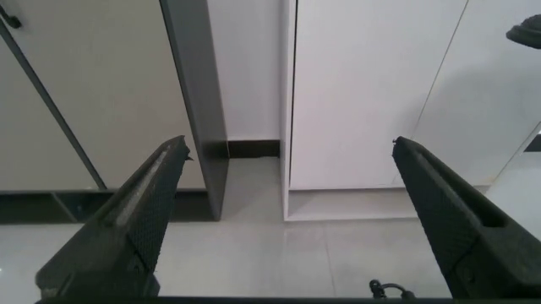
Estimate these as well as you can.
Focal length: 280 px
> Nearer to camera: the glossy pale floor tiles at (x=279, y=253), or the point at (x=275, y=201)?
The glossy pale floor tiles at (x=279, y=253) is nearer the lens.
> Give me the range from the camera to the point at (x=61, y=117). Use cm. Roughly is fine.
It's roughly 43 centimeters from the lens.
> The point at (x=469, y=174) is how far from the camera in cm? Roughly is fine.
The point at (x=469, y=174) sits about 53 centimeters away.
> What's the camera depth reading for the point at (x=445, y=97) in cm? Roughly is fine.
Approximately 41 centimeters.
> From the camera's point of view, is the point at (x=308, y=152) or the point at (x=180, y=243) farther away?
The point at (x=180, y=243) is further away.
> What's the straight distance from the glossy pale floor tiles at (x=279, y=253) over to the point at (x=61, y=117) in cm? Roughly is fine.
Estimated: 46 centimeters.
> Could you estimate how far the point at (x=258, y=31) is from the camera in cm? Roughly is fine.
57 centimeters from the camera.
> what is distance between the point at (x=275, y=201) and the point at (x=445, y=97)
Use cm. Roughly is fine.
roughly 42 centimeters
